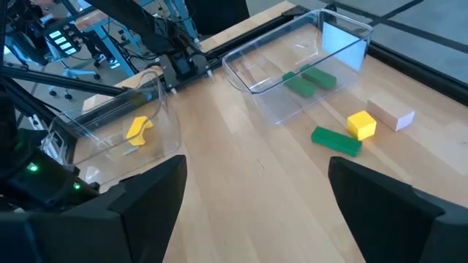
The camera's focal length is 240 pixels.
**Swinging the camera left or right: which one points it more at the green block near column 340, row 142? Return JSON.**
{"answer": "right"}

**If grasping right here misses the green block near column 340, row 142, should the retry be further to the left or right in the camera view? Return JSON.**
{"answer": "right"}

